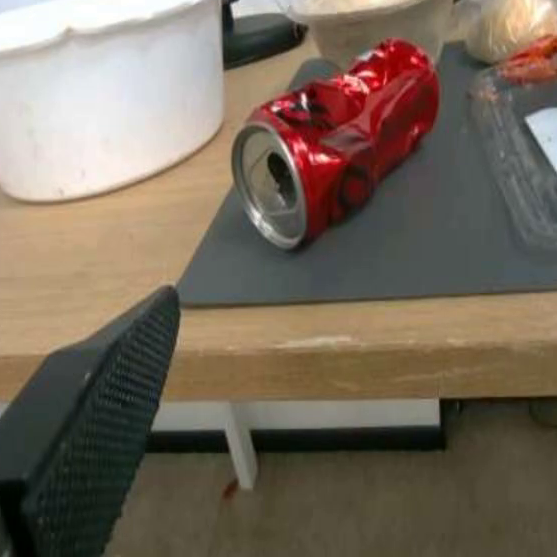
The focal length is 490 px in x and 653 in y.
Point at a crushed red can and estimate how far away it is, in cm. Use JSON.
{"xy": [312, 155], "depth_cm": 24.5}
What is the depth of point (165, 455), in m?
1.214
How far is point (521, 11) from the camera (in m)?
0.429
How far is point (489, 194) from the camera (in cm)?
28.2
